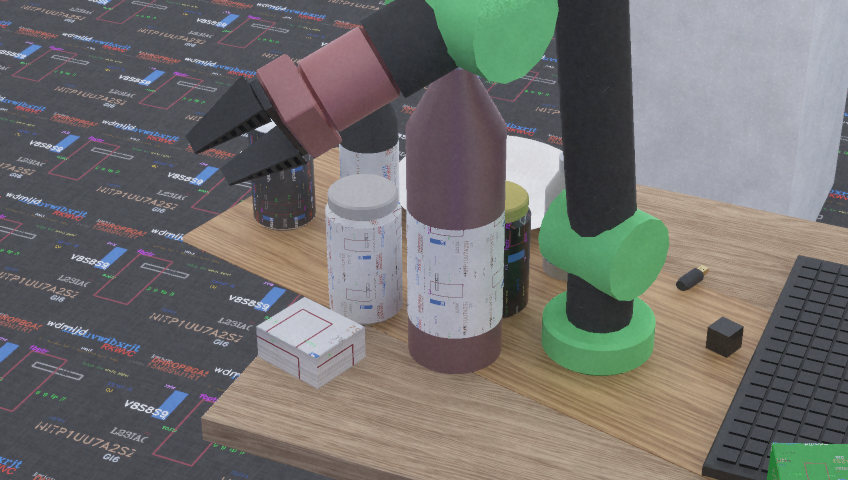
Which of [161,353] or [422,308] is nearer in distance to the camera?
[422,308]

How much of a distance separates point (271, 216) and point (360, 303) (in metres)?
0.202

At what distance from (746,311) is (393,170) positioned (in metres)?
0.375

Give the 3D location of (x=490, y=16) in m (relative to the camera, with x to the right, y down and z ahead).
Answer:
(0.043, -0.145, 1.066)

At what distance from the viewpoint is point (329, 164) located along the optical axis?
1.843 meters

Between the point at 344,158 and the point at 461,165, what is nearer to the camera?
the point at 461,165

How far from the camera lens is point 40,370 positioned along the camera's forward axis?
290.3cm

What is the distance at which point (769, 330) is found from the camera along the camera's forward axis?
154.2 cm

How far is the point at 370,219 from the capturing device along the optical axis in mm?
1511

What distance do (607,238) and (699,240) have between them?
29.6 cm

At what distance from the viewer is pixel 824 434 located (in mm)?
1406

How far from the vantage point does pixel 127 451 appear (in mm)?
2711

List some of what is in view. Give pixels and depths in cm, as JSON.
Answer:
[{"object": "box", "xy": [311, 342], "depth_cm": 149.1}, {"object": "block", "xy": [724, 337], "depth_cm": 151.9}]

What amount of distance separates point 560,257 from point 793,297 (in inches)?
10.27

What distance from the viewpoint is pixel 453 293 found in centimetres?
146.1

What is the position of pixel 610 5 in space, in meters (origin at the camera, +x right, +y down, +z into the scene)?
(0.148, -0.187, 1.308)

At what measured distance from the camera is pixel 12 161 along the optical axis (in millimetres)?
3547

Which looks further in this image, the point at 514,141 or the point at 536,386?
the point at 514,141
